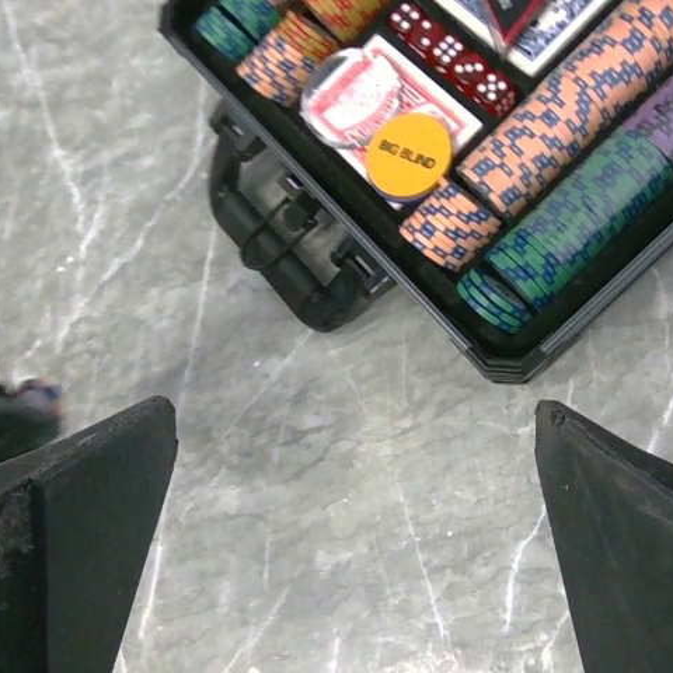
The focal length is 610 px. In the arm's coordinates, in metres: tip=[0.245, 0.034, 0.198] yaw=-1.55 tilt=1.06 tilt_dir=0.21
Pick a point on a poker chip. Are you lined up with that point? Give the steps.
Poker chip: pixel (638, 41)
Spot straight below the gripper: (484, 420)
Offset right in the picture: about 0.086 m
Offset up in the picture: about 0.176 m
Picture right, in the arm's axes = (cos(yaw), sin(yaw)) = (cos(-1.55), sin(-1.55)) = (0.021, -1.000)
Picture up, in the arm's axes = (-sin(yaw), cos(yaw)) = (1.000, 0.021)
Move = offset right * picture right + offset up * picture up = 0.086 * (0.021, -1.000) + 0.176 * (1.000, 0.021) = (0.178, -0.082) m
Target = tip + move = (0.245, 0.034) + (0.178, -0.082) = (0.423, -0.048) m
Length of the move = sqrt(0.178^2 + (-0.082)^2) = 0.196 m
Lined up (within 0.02 m)? 0.196 >= 0.02, so no
